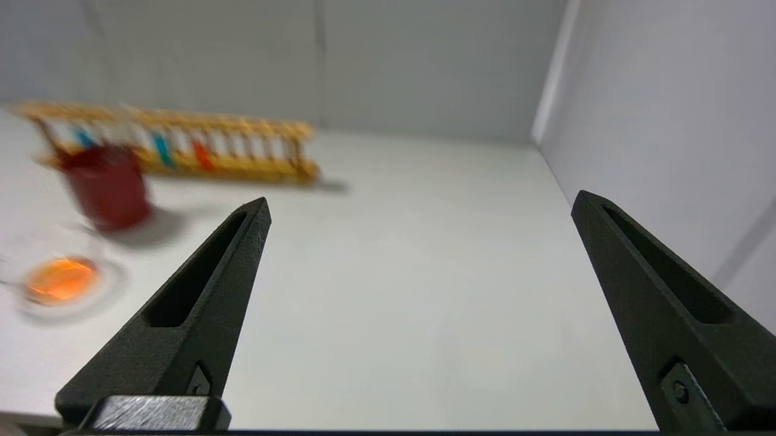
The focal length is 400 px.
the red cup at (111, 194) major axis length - 10.5 cm
